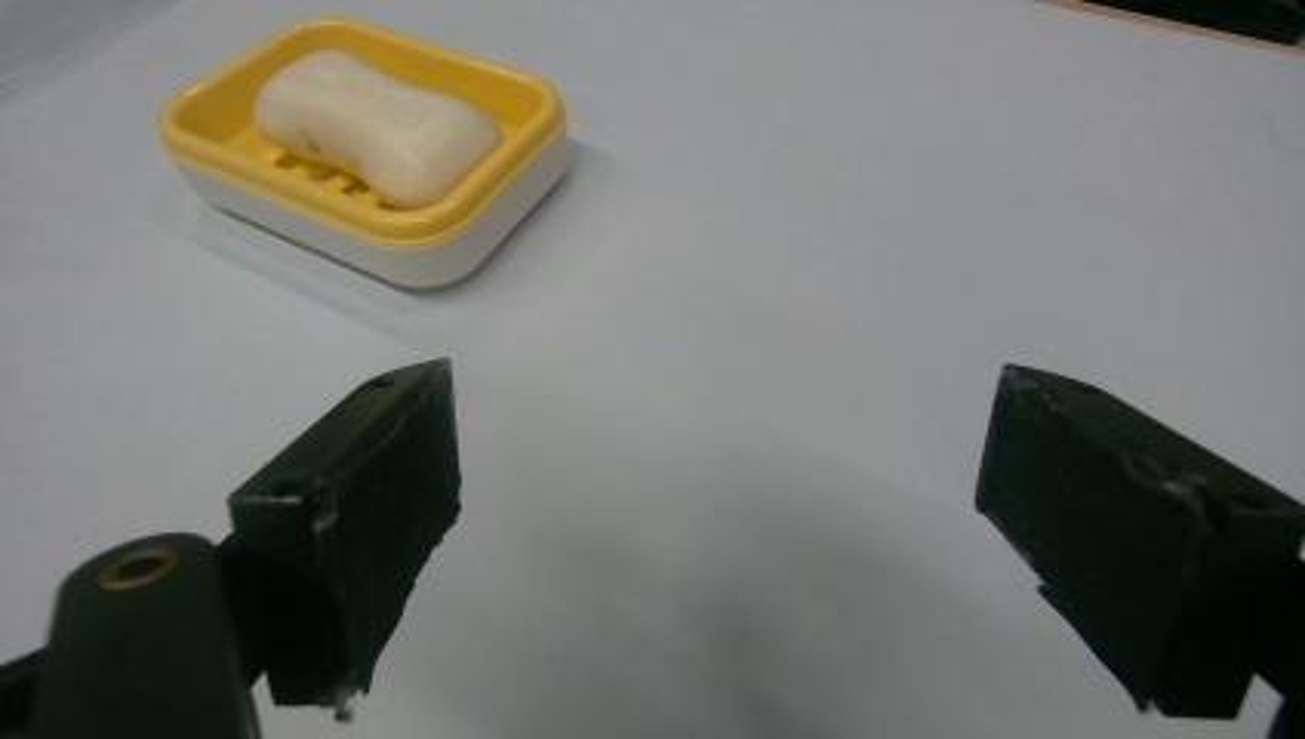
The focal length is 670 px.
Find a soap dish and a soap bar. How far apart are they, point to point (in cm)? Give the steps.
Soap dish: pixel (420, 247), depth: about 21.0 cm
Soap bar: pixel (346, 115), depth: about 22.9 cm
Gap in the image plane: about 5.9 cm
Depth gap = 22.9 - 21.0 = 1.9 cm
Distance = sqrt(gap in the image plane^2 + depth gap^2) = sqrt(5.9^2 + 1.9^2) = 6.2 cm
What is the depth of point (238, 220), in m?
0.257
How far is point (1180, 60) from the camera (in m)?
0.333
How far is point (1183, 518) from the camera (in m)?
0.061
